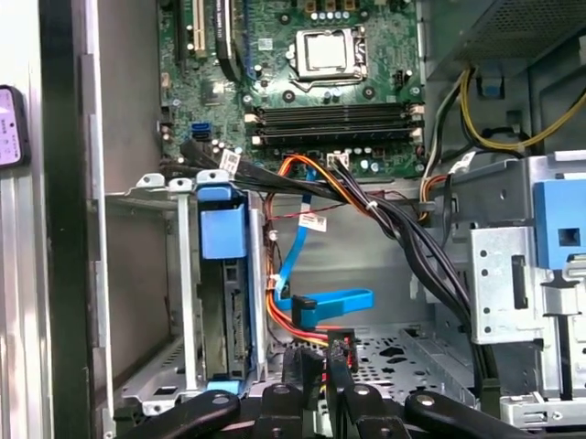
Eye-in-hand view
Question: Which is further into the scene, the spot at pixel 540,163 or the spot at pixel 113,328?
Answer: spot at pixel 113,328

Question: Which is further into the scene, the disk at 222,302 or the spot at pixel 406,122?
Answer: spot at pixel 406,122

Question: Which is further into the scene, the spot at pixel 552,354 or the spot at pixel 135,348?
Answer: spot at pixel 135,348

